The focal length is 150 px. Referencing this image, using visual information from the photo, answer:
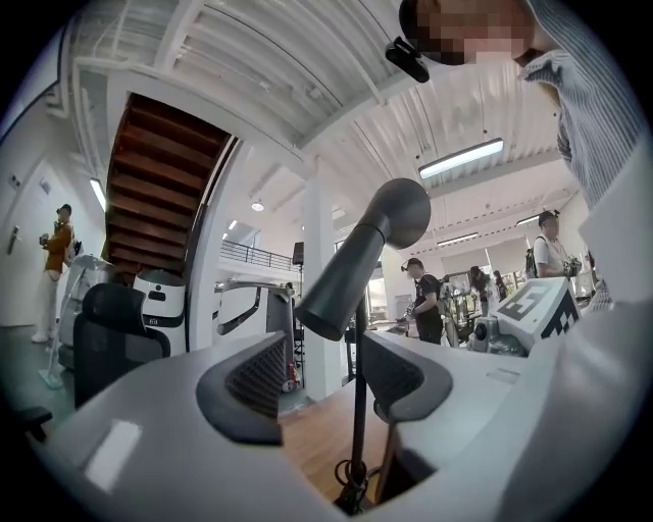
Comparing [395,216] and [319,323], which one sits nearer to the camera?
[319,323]

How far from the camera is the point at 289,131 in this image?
1.376 m

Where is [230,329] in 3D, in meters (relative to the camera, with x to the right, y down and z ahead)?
(-0.791, 0.583, 1.085)

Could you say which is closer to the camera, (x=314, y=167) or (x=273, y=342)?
(x=273, y=342)

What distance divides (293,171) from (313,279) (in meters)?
1.317

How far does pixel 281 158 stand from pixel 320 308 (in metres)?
1.870

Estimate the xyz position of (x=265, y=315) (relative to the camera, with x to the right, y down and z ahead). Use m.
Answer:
(-0.538, 0.504, 1.278)

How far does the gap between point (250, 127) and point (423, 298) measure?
2.473 metres

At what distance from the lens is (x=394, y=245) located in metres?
0.226

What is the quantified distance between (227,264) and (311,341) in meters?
5.120

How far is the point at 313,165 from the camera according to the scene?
173.3 centimetres

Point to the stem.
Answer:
(359, 409)

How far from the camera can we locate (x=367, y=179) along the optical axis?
2192mm

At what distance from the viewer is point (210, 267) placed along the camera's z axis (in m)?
0.858

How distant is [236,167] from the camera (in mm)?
1121

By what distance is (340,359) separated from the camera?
1.189m

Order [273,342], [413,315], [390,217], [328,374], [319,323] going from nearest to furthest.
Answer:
[273,342] → [319,323] → [390,217] → [328,374] → [413,315]

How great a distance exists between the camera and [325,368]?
105.5 centimetres
